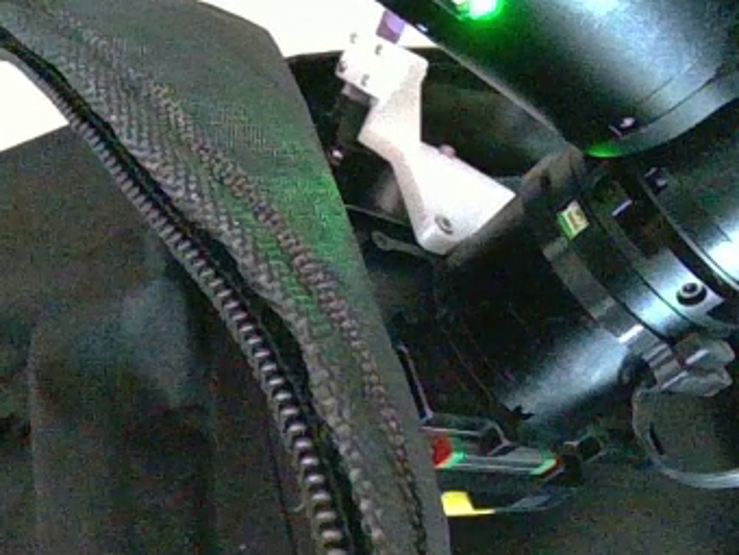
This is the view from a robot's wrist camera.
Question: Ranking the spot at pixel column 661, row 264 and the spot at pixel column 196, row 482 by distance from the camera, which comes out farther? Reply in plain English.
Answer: The spot at pixel column 196, row 482 lies farther out.

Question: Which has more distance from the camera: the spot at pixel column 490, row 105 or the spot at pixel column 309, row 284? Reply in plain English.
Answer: I'd go with the spot at pixel column 490, row 105.

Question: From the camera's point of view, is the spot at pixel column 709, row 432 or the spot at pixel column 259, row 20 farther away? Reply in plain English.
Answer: The spot at pixel column 259, row 20.

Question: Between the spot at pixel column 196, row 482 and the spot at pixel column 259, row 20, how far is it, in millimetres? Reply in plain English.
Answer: About 251 mm, straight-line.

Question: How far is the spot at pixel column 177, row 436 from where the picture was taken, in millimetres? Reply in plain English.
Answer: About 306 mm from the camera.

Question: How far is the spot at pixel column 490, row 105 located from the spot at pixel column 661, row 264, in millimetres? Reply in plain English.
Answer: Somewhere around 93 mm.

